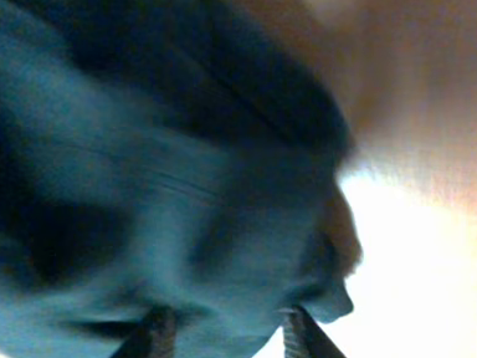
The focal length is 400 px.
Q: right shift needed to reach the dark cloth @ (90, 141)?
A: No
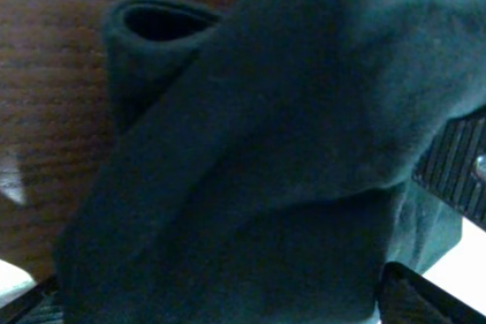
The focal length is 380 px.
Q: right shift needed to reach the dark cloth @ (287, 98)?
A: Yes
